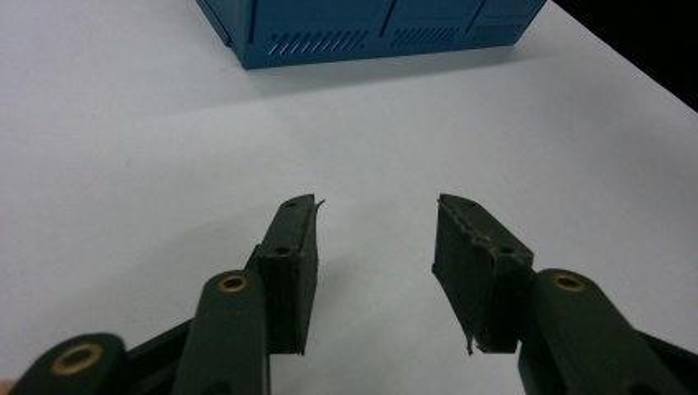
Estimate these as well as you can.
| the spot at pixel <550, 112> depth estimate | 26 cm |
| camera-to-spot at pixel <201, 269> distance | 12 cm |
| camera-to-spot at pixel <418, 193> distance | 17 cm |
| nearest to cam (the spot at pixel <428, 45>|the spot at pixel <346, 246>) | the spot at pixel <346, 246> |
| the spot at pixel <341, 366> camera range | 12 cm |
